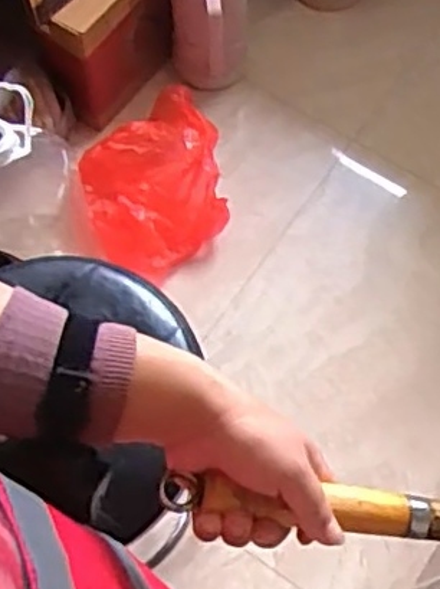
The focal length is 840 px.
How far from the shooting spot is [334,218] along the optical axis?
1.577 meters

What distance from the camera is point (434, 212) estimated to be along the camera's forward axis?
160.1 centimetres

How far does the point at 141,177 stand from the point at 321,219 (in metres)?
0.349

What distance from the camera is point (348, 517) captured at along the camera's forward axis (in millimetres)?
532

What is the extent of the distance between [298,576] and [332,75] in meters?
0.957

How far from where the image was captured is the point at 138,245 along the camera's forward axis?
150.3cm

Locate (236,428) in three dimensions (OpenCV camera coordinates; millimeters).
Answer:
(10, 78, 500)

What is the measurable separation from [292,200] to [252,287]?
0.627ft

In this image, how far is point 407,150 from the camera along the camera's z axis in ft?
5.389

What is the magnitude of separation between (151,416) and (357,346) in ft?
3.278

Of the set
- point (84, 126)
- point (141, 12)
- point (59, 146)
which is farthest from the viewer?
point (84, 126)

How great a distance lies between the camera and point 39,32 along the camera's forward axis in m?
1.422

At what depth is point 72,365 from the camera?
1.590 ft

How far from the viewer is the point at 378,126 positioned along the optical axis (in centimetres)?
165.8

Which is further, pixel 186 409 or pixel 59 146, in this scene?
pixel 59 146

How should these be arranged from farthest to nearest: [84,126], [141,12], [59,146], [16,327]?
1. [84,126]
2. [141,12]
3. [59,146]
4. [16,327]

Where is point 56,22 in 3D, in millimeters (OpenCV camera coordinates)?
(-276, -461, 1404)

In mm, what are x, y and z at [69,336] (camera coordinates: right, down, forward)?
(-86, 23, 496)

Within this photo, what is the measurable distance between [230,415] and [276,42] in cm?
133.0

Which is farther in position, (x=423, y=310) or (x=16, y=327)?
(x=423, y=310)

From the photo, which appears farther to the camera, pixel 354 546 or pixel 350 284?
pixel 350 284

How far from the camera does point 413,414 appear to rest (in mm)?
1396

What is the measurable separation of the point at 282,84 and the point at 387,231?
0.374 m
